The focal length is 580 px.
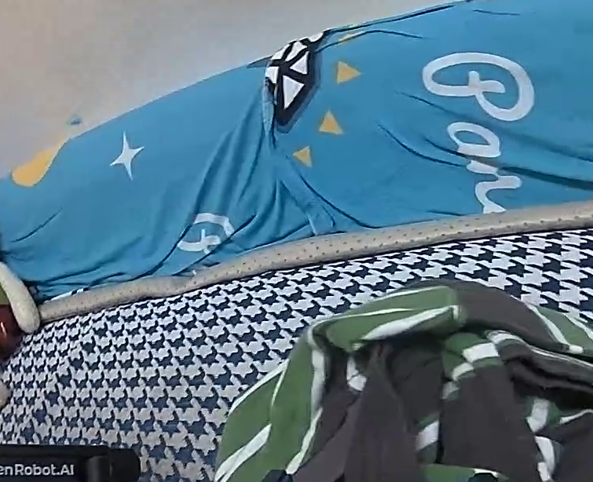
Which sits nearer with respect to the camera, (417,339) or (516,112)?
(417,339)

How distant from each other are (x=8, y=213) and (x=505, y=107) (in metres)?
0.618

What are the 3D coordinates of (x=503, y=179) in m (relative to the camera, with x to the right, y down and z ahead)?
(0.161, -0.052, 0.444)

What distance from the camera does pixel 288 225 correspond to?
0.536 metres

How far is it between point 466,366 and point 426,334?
0.055ft

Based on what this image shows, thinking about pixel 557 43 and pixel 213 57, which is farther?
pixel 213 57

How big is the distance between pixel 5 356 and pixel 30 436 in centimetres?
19.3

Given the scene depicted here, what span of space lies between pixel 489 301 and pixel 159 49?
566mm

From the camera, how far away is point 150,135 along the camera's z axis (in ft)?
1.940

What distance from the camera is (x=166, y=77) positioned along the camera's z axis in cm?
66.4

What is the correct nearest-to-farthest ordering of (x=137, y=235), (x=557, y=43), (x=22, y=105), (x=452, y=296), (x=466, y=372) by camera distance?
(x=466, y=372)
(x=452, y=296)
(x=557, y=43)
(x=137, y=235)
(x=22, y=105)

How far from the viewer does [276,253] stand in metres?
0.531

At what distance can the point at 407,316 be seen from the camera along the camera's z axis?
0.177 metres

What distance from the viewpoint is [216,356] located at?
0.442 metres

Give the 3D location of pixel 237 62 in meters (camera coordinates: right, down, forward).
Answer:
(-0.067, -0.197, 0.623)

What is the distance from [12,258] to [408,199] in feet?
1.777

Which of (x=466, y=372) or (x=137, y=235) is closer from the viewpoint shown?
(x=466, y=372)

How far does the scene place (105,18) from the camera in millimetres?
652

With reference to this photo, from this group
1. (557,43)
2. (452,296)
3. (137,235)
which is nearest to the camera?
(452,296)

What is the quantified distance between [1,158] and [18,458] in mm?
776

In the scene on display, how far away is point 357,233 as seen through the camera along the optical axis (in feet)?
1.636

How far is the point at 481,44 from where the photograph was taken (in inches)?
16.72

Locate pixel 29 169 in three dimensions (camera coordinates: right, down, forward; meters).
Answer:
(-0.348, -0.104, 0.708)
